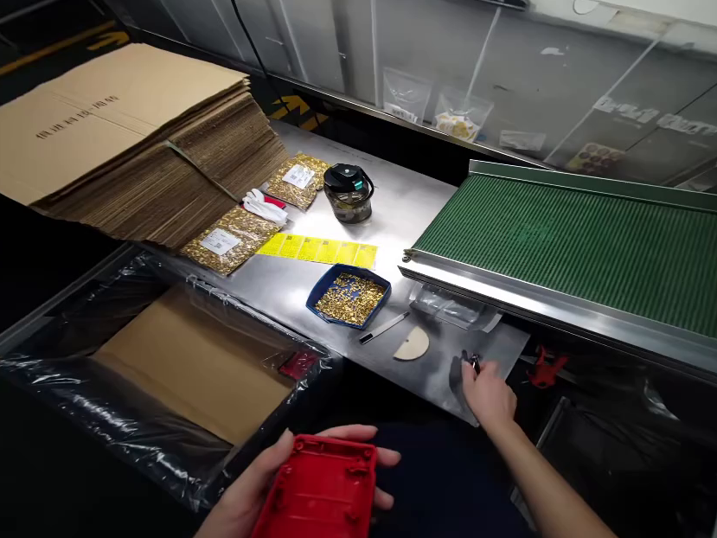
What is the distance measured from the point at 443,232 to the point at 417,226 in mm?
229

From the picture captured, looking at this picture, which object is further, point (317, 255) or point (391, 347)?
point (317, 255)

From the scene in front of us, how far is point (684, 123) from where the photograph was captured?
0.357 metres

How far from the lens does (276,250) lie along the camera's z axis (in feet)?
2.483

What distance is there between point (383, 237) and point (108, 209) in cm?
58.6

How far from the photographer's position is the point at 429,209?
30.18 inches

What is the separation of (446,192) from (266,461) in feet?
2.612

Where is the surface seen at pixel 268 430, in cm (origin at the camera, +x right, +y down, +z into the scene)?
(-16.0, 38.7, 53.7)

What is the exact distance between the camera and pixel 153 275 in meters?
0.709

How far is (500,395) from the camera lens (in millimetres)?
463

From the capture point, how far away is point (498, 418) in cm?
42.9

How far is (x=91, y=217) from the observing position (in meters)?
0.575

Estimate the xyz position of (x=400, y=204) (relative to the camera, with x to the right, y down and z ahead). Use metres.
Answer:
(0.126, -0.251, 0.780)

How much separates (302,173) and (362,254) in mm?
362

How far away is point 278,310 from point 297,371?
195 mm

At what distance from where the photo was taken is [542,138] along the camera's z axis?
1.666 ft

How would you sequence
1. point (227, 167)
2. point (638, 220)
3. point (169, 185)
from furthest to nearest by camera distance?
point (227, 167) > point (169, 185) > point (638, 220)

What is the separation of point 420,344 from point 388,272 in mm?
245

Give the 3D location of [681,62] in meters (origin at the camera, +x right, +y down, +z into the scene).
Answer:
(0.422, -0.357, 0.300)

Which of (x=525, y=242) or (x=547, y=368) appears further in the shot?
(x=547, y=368)

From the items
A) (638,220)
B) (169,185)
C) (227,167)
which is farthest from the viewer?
(227,167)

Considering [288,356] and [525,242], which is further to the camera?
[288,356]

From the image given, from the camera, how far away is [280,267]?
70.3 cm
